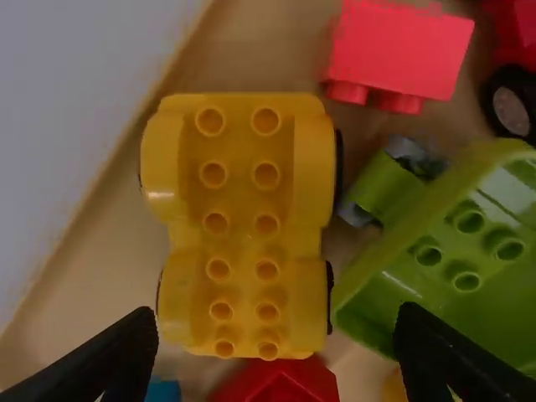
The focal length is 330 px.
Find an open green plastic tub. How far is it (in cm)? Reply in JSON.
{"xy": [481, 288], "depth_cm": 9.9}
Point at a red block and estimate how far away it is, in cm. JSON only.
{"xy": [285, 383], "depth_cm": 13.0}
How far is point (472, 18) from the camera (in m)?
0.10
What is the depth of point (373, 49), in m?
0.08
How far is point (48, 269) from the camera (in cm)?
14.4
